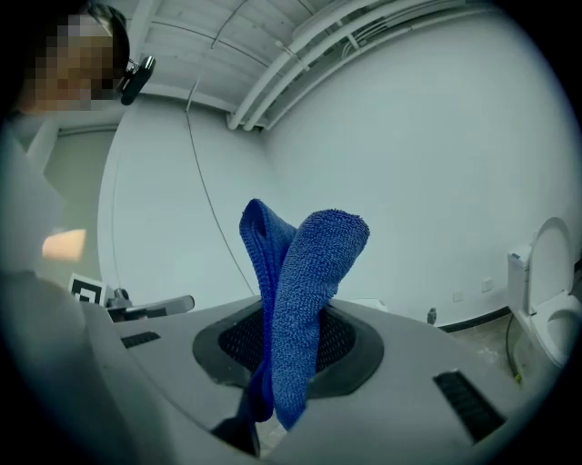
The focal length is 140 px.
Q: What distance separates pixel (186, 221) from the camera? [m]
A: ~0.79 m
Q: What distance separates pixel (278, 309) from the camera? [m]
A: ~0.07 m
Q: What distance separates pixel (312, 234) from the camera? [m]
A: ~0.08 m
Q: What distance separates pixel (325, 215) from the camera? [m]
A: ~0.09 m
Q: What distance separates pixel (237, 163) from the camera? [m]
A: ~1.26 m
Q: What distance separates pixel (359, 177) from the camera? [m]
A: ~1.02 m
